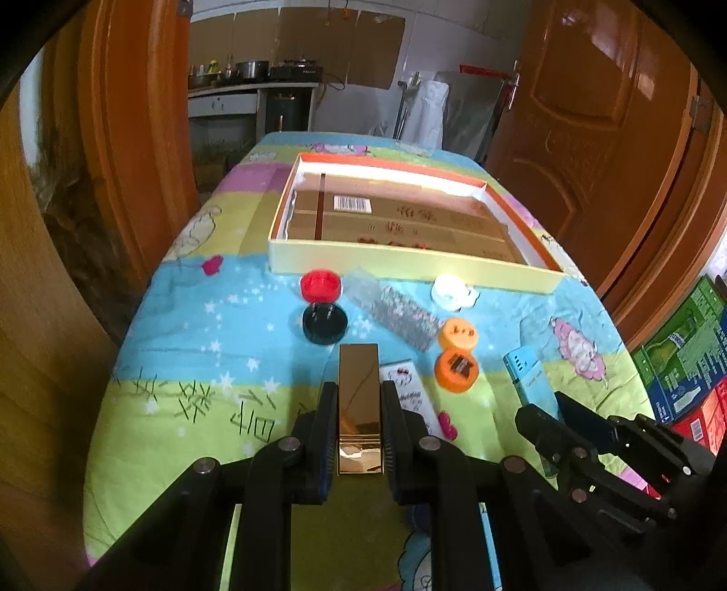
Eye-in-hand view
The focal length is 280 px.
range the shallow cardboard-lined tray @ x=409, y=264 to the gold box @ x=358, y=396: 141 mm
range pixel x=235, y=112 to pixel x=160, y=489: 1814 mm
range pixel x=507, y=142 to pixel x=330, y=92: 1368 mm
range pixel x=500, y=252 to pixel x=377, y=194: 167 mm
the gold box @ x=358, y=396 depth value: 112 mm
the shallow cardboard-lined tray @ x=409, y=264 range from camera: 223 mm
